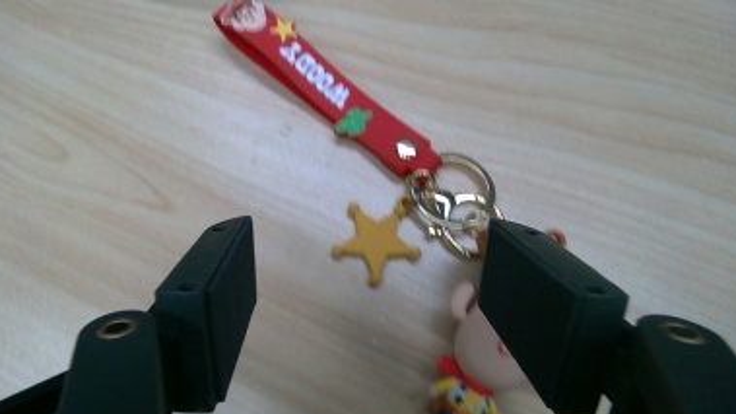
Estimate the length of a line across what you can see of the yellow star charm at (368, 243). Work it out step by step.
Real size ≈ 2.4 cm
Opposite edges: (333, 249), (402, 239)
Size in the image = √((402 - 333)² + (249 - 239)²) = 70 px
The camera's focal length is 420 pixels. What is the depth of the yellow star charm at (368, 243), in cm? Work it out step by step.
Distance = focal length × real size / size in the image = 420 × 2.4 / 70 = 14.4 cm
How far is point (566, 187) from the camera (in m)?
0.155
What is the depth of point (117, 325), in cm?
6.7
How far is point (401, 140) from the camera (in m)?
0.155
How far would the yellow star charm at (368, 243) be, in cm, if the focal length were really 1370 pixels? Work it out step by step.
Distance = focal length × real size / size in the image = 1370 × 2.4 / 70 = 47.0 cm
